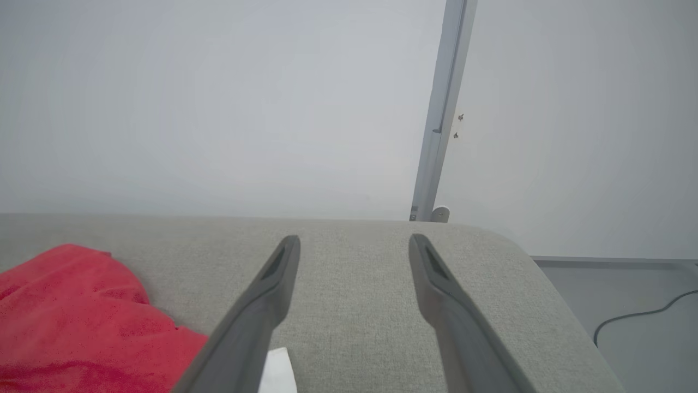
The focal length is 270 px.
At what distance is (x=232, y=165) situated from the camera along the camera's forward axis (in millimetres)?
546

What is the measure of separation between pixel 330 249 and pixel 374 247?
62 millimetres

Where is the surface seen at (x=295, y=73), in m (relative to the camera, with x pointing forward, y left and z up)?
(0.467, 0.091, 0.214)

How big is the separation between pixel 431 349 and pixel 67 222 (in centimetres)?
58.4

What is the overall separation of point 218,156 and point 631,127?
2.891ft

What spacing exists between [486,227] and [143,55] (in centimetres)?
80.3

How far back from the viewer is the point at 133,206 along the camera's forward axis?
579 mm

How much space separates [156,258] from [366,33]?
46.2cm

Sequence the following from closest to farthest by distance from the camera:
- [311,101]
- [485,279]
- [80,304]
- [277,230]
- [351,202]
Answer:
[80,304], [485,279], [277,230], [311,101], [351,202]

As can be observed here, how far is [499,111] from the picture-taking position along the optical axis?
0.54m

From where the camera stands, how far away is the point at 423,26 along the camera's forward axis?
442 millimetres

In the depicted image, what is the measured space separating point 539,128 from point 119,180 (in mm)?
888

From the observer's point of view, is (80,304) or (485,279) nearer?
(80,304)

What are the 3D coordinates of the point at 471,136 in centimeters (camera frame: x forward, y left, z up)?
(56.2, -26.2, 12.5)

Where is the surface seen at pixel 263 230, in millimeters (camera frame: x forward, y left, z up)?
(408, 127, -53)

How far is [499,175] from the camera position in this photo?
60.9 cm

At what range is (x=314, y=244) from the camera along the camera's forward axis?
379 mm

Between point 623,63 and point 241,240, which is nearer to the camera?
point 241,240

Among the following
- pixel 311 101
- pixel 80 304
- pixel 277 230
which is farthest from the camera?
pixel 311 101

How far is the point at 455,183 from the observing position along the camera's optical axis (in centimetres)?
61.9

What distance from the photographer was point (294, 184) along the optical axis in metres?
0.57

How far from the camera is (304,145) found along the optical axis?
0.53 metres
